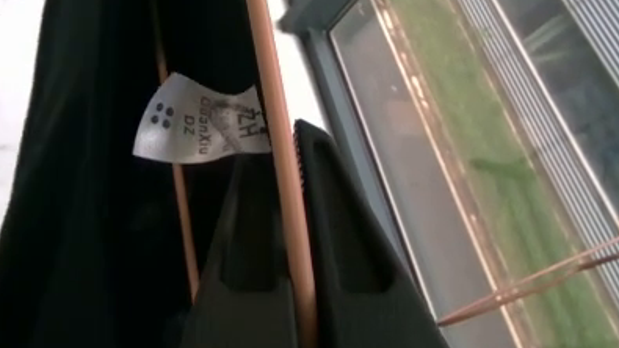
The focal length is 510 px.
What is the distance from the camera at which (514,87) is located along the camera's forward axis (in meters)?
1.304

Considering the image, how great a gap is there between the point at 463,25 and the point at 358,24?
1.338 ft

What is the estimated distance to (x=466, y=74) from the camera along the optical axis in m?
1.407

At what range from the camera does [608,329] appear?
1203mm

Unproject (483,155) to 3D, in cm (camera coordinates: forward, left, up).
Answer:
(139.0, -44.7, 4.9)

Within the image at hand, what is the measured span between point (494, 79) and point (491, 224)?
375 mm

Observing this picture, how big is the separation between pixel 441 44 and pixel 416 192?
16.98 inches

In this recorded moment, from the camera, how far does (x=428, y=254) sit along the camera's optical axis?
1552 mm

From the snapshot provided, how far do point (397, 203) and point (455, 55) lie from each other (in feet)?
1.557

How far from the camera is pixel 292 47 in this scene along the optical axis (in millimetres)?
1765

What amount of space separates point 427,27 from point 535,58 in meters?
0.341

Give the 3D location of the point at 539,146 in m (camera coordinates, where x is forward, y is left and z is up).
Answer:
(1.270, -0.537, 0.066)

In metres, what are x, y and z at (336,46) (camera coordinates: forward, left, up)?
(1.798, -0.090, 0.451)

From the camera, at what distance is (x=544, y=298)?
4.291ft

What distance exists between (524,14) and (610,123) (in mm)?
323

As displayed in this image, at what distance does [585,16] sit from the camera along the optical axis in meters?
1.169

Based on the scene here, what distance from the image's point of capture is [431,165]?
1.521 meters

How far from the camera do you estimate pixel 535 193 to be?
129.6 centimetres
